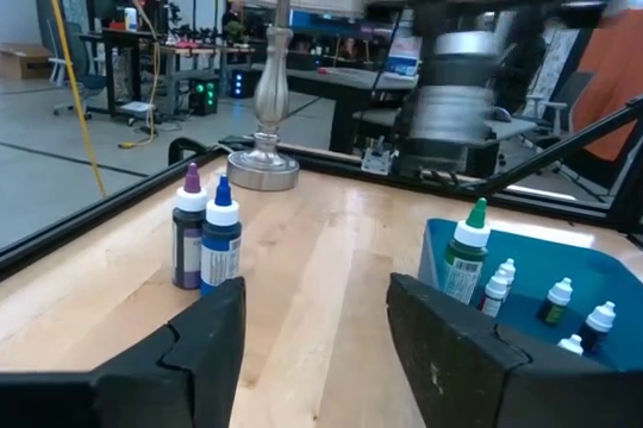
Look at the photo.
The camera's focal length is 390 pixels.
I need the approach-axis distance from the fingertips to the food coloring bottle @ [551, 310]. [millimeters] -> 223 millimeters
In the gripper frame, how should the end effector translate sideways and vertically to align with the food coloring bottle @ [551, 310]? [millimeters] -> 256 millimeters to the right, 157 millimeters down
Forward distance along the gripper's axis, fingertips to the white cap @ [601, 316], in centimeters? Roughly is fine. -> 18 centimeters
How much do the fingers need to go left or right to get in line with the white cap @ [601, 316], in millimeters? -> 267 millimeters to the right
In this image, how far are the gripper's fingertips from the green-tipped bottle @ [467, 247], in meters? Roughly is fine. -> 0.26 meters
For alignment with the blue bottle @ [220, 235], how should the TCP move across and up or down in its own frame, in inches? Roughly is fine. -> 2 inches to the left, 3 inches down
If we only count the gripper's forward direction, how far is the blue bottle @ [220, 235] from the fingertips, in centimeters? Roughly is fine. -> 20 centimeters
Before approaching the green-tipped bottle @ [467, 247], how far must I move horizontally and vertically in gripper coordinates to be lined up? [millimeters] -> 150 millimeters to the right, 80 millimeters down
